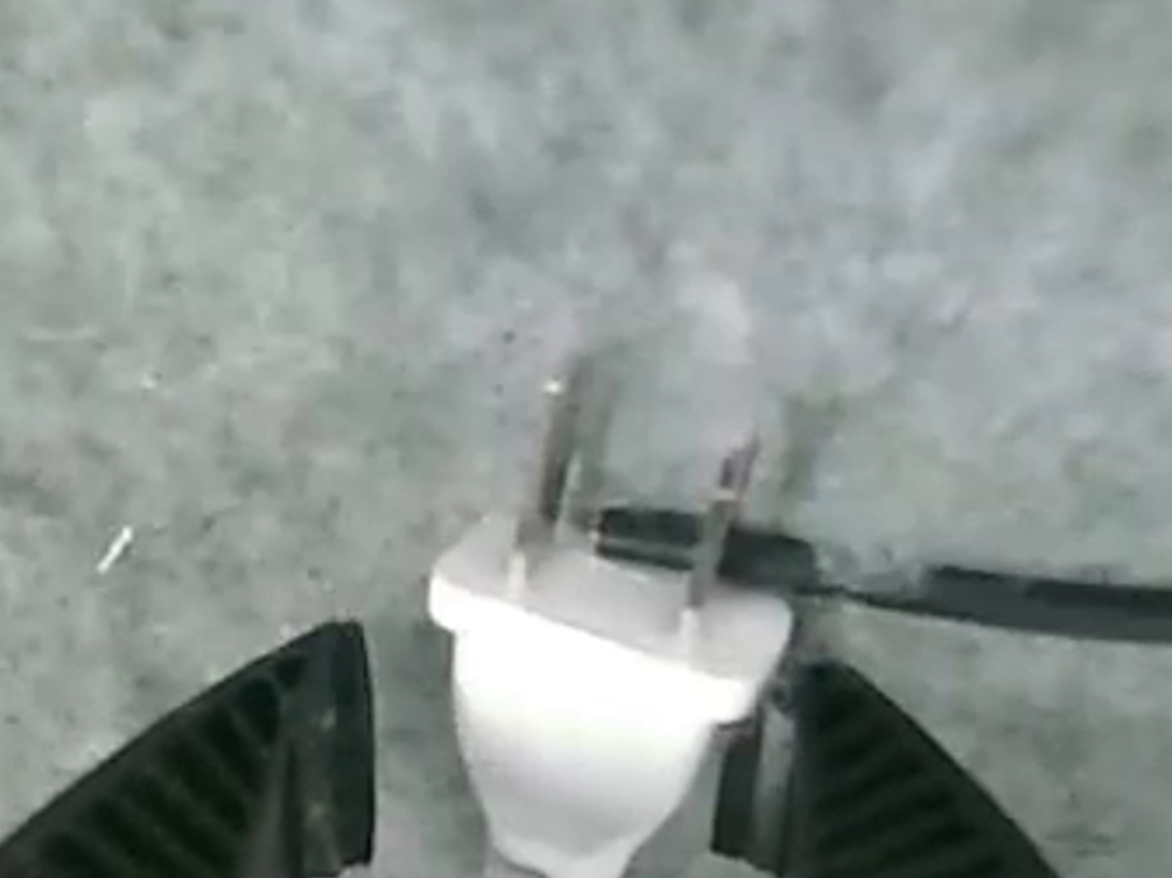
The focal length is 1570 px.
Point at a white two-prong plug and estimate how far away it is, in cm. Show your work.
Location: (603, 673)
Edge pixels: (430, 611), (701, 765)
Span in pixels = √((701 - 430)² + (765 - 611)²) = 312 px
Real span ≈ 2.2 cm
Distance = focal length · real span / span in pixels = 1570 · 2.2 / 312 = 11.1 cm
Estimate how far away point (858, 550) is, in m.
0.117
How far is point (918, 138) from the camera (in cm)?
10.2
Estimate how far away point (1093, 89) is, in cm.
10.0
